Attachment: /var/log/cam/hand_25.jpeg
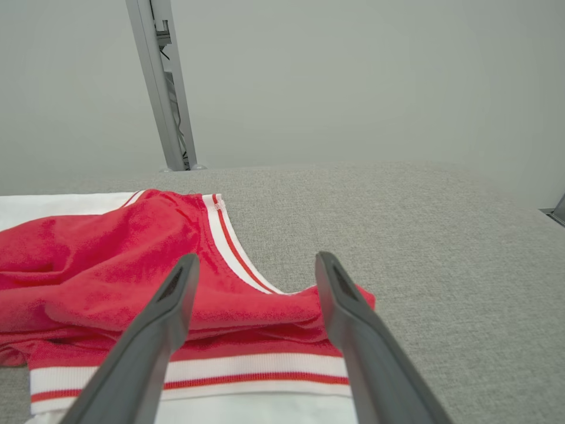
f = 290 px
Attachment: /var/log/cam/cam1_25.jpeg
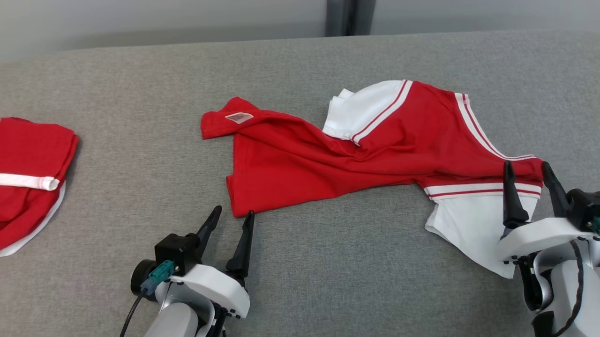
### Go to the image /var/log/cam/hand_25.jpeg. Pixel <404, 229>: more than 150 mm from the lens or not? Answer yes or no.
yes

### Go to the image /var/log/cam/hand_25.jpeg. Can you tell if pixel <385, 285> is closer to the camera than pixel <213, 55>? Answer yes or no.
yes

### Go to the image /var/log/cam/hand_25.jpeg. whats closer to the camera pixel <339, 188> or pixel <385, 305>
pixel <385, 305>

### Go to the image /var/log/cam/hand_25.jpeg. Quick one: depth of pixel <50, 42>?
424 mm

